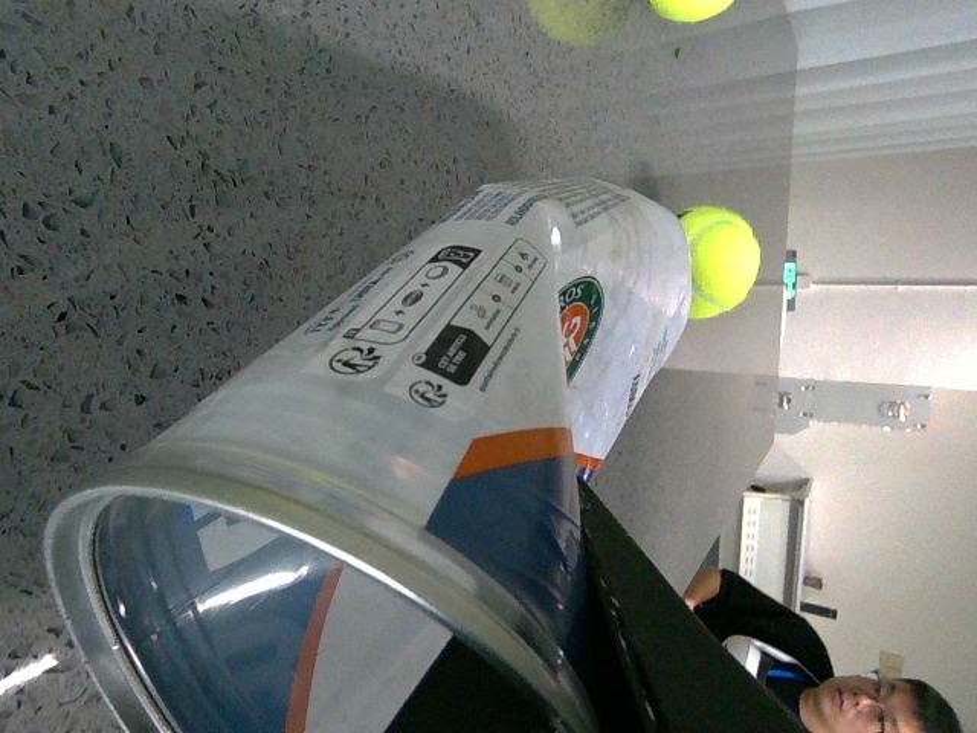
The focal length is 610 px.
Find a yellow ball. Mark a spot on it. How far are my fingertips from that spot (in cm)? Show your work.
Where the fingertips would meet: pixel (541, 504), depth ≈ 10.2 cm
Yellow ball: pixel (724, 248), depth ≈ 35.3 cm
Forward = object depth - fingertip depth = 35.3 - 10.2 = 25.1 cm
Right of the fingertips ≈ 12.9 cm
Down from the fingertips ≈ -9.5 cm
Straight-line distance = sqrt(forward^2 + right^2 + down^2) = sqrt(25.1^2 + 12.9^2 + (-9.5)^2) = 29.8 cm
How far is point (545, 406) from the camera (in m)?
0.088
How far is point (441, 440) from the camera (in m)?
0.075
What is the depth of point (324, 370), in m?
0.080
